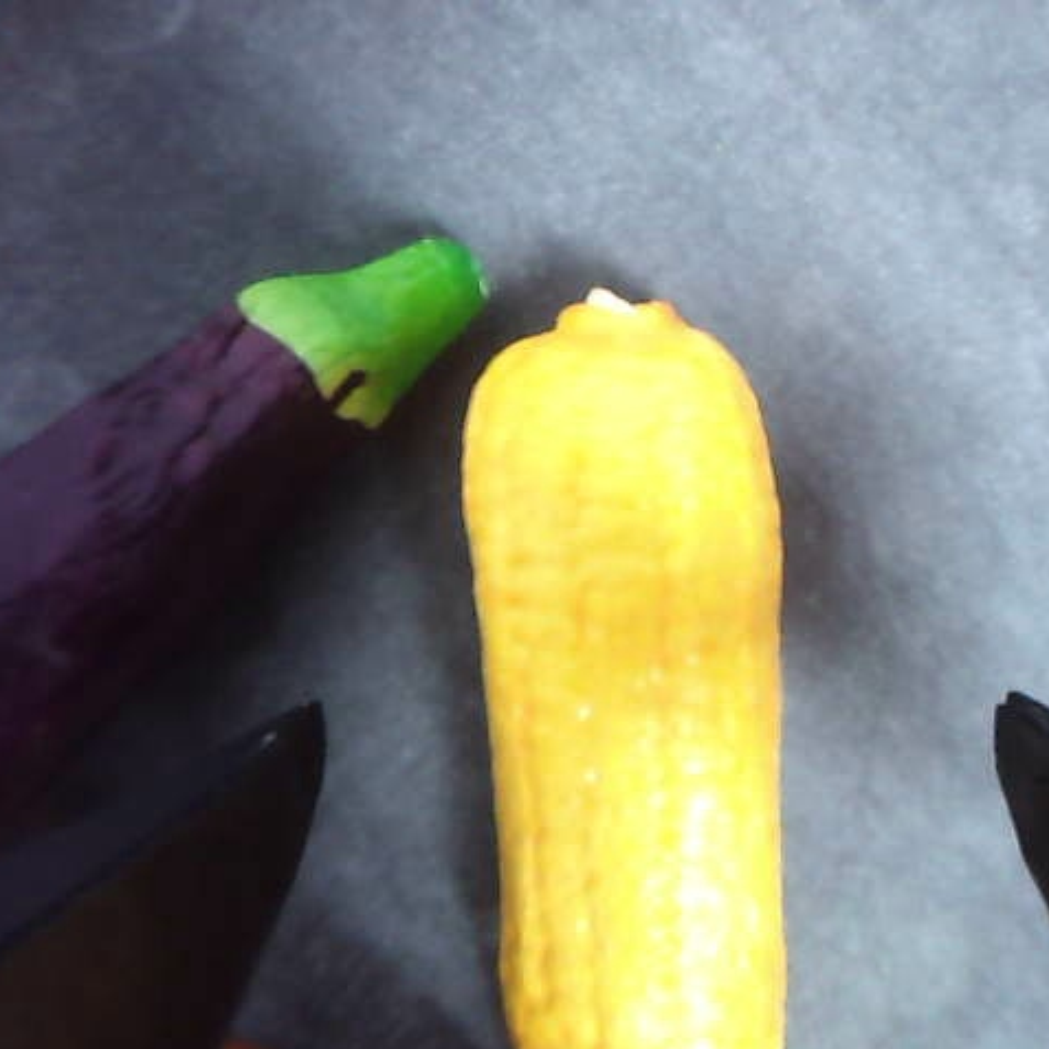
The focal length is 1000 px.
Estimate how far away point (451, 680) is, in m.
0.162
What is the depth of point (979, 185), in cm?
16.7
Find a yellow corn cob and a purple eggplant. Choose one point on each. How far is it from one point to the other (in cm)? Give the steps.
Yellow corn cob: at (630, 682), depth ≈ 12.6 cm
Purple eggplant: at (141, 509), depth ≈ 13.3 cm
Difference across the image ≈ 6.8 cm
Depth difference = 13.3 - 12.6 = 0.7 cm
Total distance = sqrt(difference across the image^2 + depth difference^2) = sqrt(6.8^2 + 0.7^2) = 6.8 cm
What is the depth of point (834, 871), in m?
0.167
